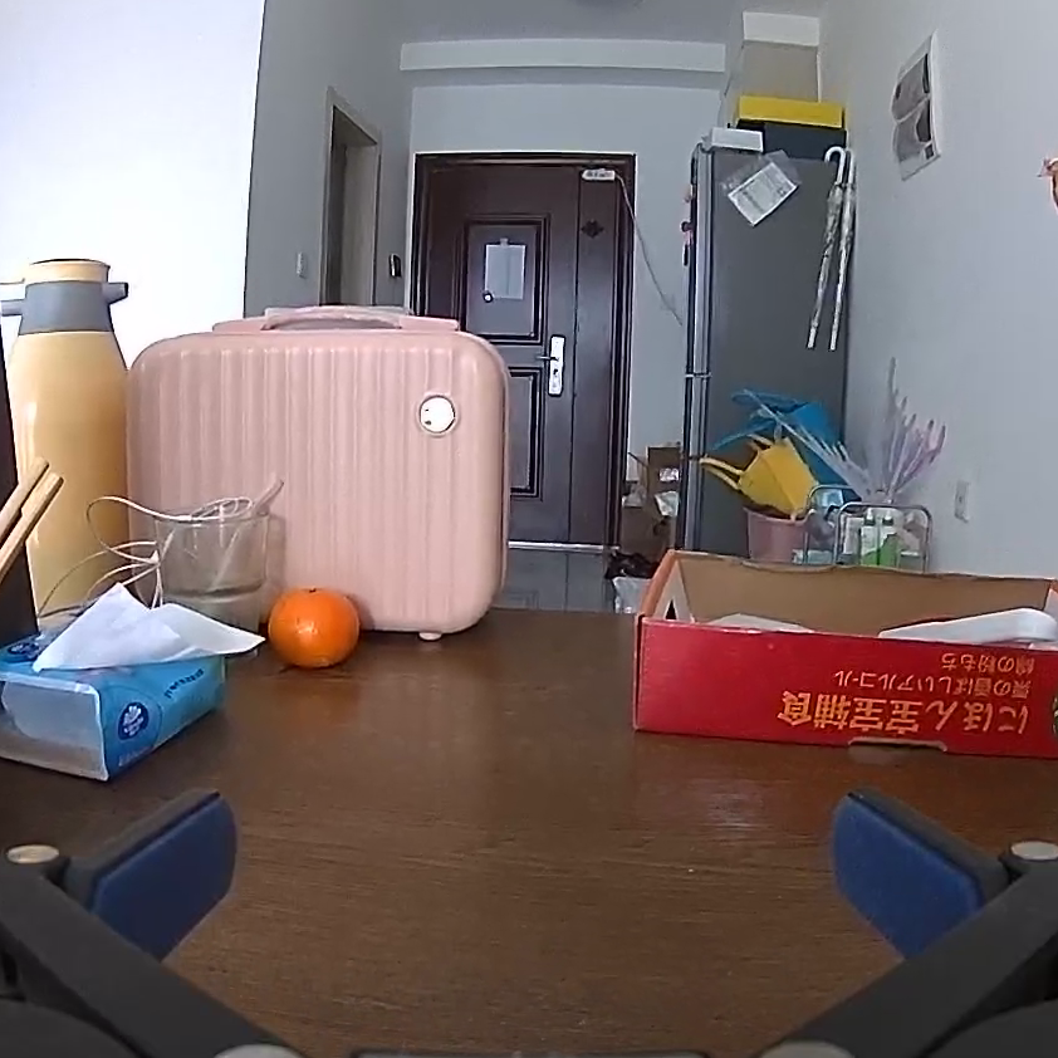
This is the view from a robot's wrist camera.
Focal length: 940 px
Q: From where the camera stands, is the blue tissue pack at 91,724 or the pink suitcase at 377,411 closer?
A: the blue tissue pack
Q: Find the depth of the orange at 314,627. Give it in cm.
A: 63.5 cm
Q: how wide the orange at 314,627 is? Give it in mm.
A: 64 mm
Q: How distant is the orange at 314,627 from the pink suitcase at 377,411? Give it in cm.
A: 16.6 cm
